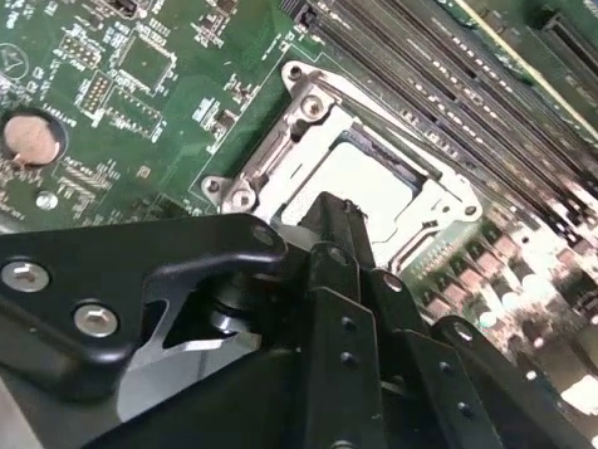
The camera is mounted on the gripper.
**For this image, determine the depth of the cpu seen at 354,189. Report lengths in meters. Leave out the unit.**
0.204

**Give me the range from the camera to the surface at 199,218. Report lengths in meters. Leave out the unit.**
0.107

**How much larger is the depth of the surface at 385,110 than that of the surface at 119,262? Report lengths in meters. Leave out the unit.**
0.113

